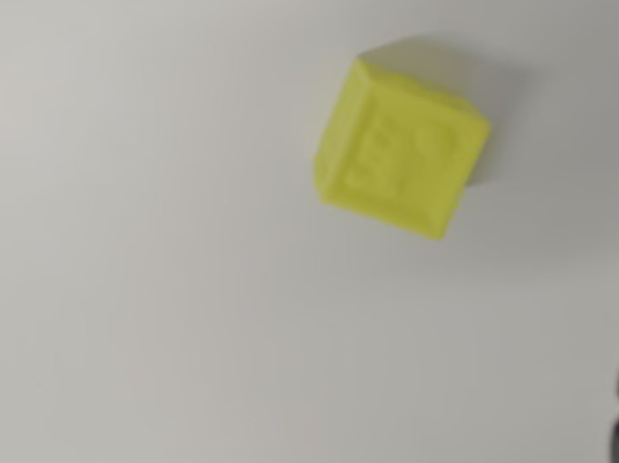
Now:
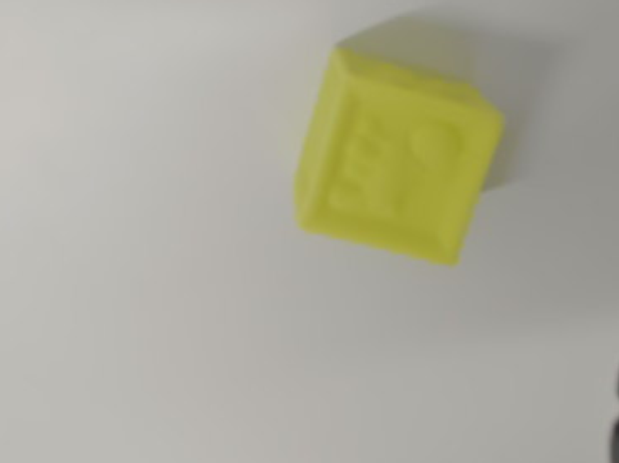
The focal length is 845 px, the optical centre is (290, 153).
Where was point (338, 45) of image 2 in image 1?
[359, 56]
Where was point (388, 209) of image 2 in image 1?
[392, 191]
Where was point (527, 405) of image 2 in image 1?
[489, 369]
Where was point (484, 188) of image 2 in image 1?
[468, 183]
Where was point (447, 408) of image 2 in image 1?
[422, 367]
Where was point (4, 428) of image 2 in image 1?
[47, 357]
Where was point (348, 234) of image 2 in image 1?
[358, 208]
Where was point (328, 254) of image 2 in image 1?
[335, 229]
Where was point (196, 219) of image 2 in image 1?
[228, 191]
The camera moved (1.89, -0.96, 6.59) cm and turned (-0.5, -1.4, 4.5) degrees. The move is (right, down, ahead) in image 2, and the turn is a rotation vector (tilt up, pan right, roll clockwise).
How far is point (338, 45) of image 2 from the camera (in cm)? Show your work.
In image 1: (359, 56)
Lens distortion: small
Without the rotation = (359, 56) rotated by (0.5, 1.4, -4.5) degrees = (372, 42)
Shift in x = 372 - 338 = 34 px
Pixels from centre = 372 - 290 = 82 px
Depth = (focal length * move right - pixels from centre * move ahead) / shift = (845 * 1.89 - 82 * 6.59) / 34 = (1597.05 - 540.38) / 34 = 1056.67 / 34 = 31.1 cm
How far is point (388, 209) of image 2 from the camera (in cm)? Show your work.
In image 1: (392, 191)
Lens distortion: small
Without the rotation = (392, 191) rotated by (0.5, 1.4, -4.5) degrees = (415, 175)
Shift in y = 175 - 209 = -34 px
Pixels from centre = 175 - 153 = 22 px
Depth = (focal length * move down - pixels from centre * move ahead) / shift = (845 * (-0.96) - 22 * 6.59) / (-34) = (-811.2 - 144.98) / (-34) = -956.18 / (-34) = 28.1 cm
